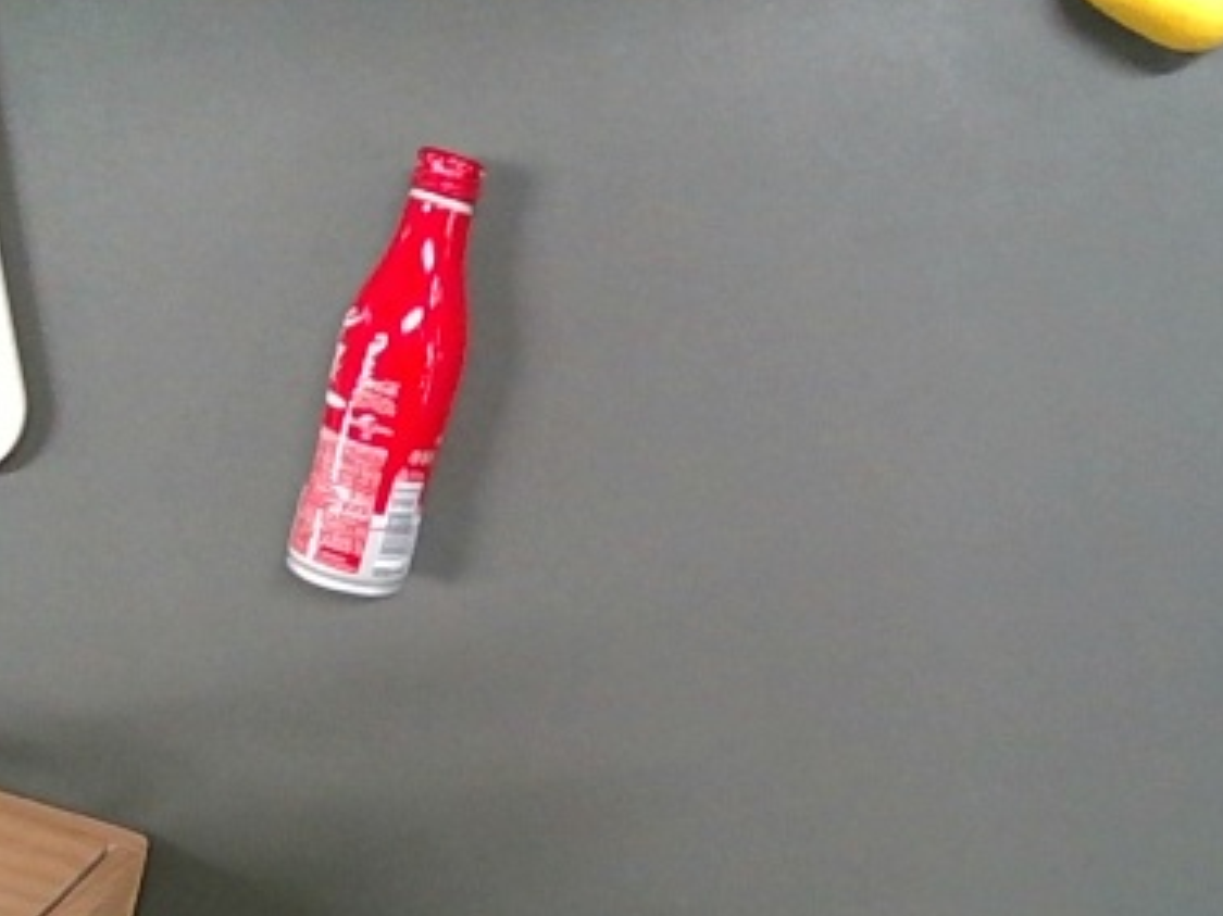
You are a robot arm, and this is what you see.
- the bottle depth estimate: 0.517 m
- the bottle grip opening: 0.052 m
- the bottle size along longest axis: 0.192 m
